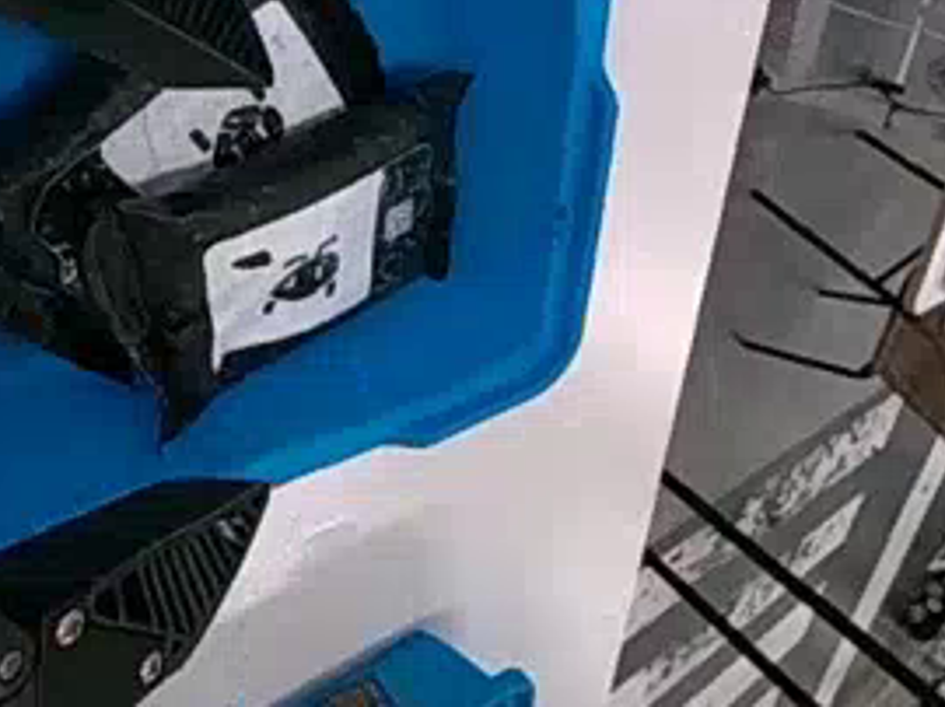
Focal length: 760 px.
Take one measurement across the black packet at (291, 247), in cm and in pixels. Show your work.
Physical span ≈ 12.9 cm
Edges: (116, 335), (454, 166)
Apparent span = √((454 - 116)² + (335 - 166)²) = 378 px
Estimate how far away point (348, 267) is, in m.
0.263
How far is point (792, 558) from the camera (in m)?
3.758
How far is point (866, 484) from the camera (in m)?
4.012
